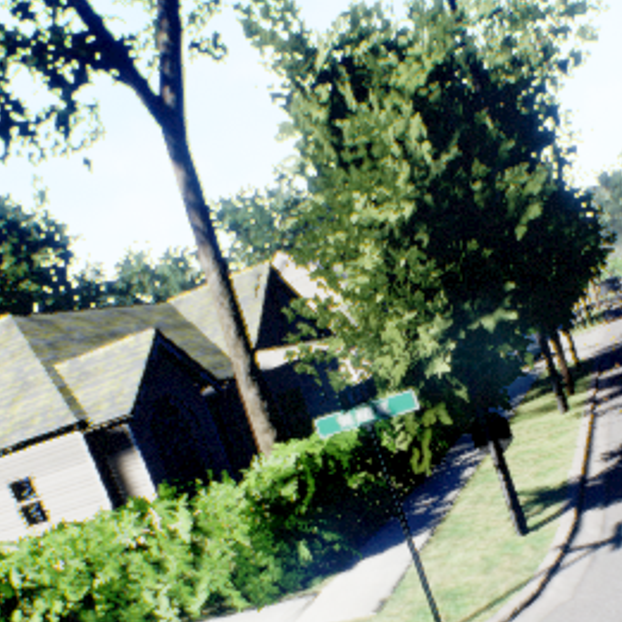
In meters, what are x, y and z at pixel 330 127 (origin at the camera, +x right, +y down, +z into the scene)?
(0.28, -1.92, 8.89)

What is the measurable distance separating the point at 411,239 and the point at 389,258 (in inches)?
11.7

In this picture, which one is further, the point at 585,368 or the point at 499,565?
the point at 585,368

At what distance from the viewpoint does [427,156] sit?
756 cm

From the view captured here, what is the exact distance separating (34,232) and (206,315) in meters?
57.3

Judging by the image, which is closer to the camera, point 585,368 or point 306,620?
point 306,620

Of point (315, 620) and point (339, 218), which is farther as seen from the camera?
point (339, 218)

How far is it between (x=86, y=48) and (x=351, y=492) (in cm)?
1134

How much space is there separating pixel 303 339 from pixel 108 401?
53.3 feet

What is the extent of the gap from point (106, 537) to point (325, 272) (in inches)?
193

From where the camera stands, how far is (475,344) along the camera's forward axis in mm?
8190

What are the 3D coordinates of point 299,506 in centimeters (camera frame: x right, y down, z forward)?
(-15, 270, 1029)

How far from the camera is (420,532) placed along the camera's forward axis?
10.5 meters

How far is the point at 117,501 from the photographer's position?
72.7 ft

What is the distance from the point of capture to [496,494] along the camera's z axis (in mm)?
11122

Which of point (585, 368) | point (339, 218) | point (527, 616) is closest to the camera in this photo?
point (527, 616)

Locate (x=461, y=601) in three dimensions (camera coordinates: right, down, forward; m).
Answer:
(1.53, 2.97, 7.28)

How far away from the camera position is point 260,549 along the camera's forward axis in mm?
9599

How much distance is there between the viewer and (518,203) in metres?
8.20

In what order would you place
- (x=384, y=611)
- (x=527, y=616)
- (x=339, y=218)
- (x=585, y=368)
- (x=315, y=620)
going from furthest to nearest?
1. (x=585, y=368)
2. (x=339, y=218)
3. (x=315, y=620)
4. (x=384, y=611)
5. (x=527, y=616)

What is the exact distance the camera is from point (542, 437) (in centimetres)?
1429

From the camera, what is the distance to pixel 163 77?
56.4 ft

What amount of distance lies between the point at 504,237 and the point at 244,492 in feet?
16.1
